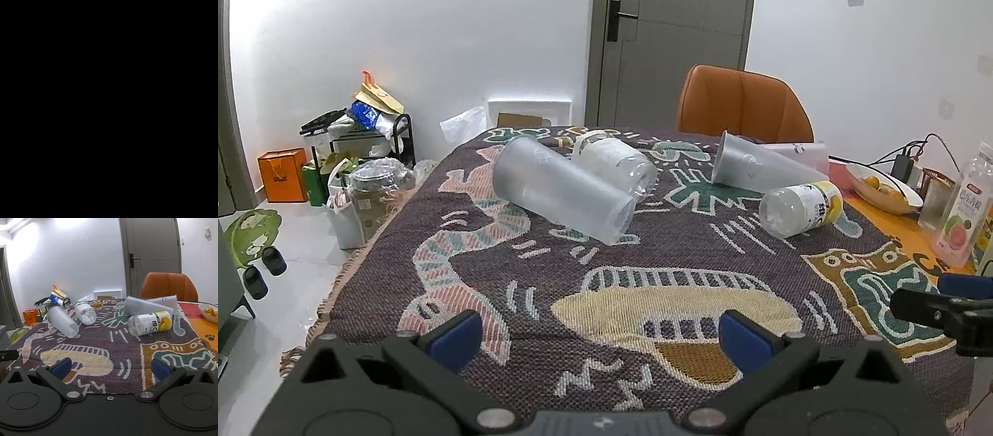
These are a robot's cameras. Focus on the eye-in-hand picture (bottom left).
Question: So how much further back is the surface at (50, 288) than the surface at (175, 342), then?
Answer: Close to 1.778 m.

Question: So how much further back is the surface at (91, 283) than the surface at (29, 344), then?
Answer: Close to 1.533 m.

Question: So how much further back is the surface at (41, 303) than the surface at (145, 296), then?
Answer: Close to 1.119 m.

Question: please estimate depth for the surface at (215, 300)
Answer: 0.783 m from the camera.

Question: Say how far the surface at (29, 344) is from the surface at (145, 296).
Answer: approx 0.792 m

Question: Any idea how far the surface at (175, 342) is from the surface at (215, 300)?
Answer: The distance is about 0.939 m.

